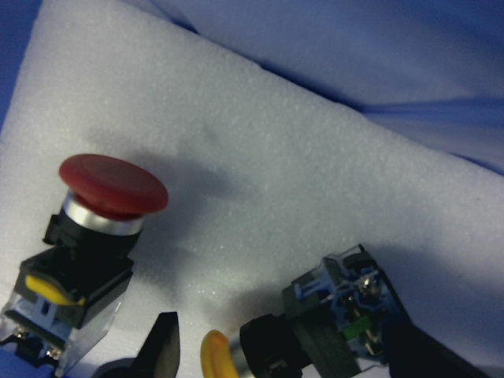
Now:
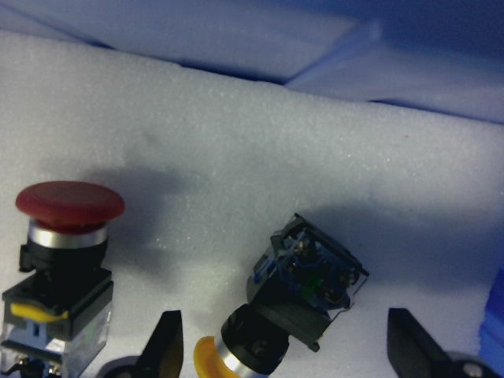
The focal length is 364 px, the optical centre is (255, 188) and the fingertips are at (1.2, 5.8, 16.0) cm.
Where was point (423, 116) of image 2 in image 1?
[501, 181]
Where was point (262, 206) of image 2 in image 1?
[307, 234]
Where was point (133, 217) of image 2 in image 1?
[170, 212]
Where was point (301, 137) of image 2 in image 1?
[367, 172]
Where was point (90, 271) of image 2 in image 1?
[116, 259]
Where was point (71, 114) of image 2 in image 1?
[134, 89]
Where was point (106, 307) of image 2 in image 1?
[119, 297]
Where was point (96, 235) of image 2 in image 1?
[132, 225]
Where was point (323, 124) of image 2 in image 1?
[394, 165]
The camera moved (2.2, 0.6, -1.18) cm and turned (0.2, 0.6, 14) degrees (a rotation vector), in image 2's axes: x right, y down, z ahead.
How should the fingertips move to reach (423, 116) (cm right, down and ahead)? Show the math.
In image 1: (501, 181)
Lens distortion: small
Without the rotation = (501, 181) rotated by (-0.2, -0.6, -14) degrees = (487, 124)
Parallax in x = 487 - 423 = 64 px
Pixels from centre = 487 - 255 = 232 px
Depth = (focal length * move right - pixels from centre * move ahead) / parallax = (364 * 2.2 - 232 * (-1.18)) / 64 = (800.8 - (-273.76)) / 64 = 1074.56 / 64 = 16.8 cm
Right of the camera = (x - centre x) * depth / focal length = (423 - 255) * 16.8 / 364 = 7.8 cm
Down from the camera = (y - centre y) * depth / focal length = (116 - 188) * 16.8 / 364 = -3.3 cm
Offset = (right, down, depth) - fingertips = (7.8, -3.3, 16.8) - (1.2, 5.8, 16.0) = (6.6, -9.1, 0.8) cm
Between the fingers? no
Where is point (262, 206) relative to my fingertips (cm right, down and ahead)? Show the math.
In image 1: (307, 234)
Lens distortion: small
Without the rotation = (307, 234) rotated by (-0.2, -0.6, -14) degrees = (313, 222)
Parallax in x = 313 - 262 = 51 px
Pixels from centre = 313 - 255 = 58 px
Depth = (focal length * move right - pixels from centre * move ahead) / parallax = (364 * 2.2 - 58 * (-1.18)) / 51 = (800.8 - (-68.44)) / 51 = 869.24 / 51 = 17.0 cm
Right of the camera = (x - centre x) * depth / focal length = (262 - 255) * 17.0 / 364 = 0.3 cm
Down from the camera = (y - centre y) * depth / focal length = (206 - 188) * 17.0 / 364 = 0.8 cm
Offset = (right, down, depth) - fingertips = (0.3, 0.8, 17.0) - (1.2, 5.8, 16.0) = (-0.9, -5.0, 1.0) cm
Between the fingers? no
